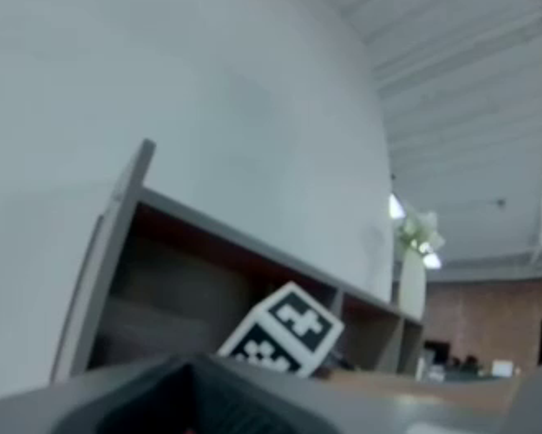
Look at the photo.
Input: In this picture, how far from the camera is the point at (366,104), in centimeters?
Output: 108.8
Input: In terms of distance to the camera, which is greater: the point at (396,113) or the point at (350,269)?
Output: point at (396,113)
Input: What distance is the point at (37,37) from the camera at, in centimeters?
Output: 21.3
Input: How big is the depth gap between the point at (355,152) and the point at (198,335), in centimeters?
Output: 52.7
